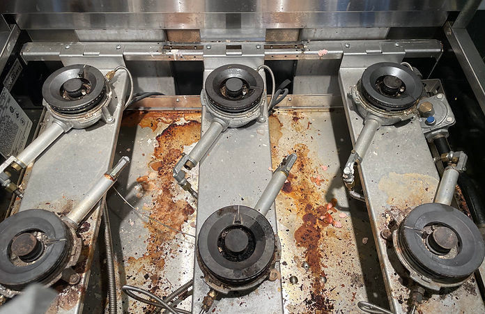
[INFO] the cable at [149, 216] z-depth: 39 inches
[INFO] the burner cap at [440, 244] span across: 6 inches
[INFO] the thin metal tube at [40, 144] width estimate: 1 inch
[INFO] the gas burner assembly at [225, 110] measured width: 5 inches
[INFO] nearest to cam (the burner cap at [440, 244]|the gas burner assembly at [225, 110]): The burner cap
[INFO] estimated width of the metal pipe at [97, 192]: 1 inch
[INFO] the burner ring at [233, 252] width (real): 5 inches
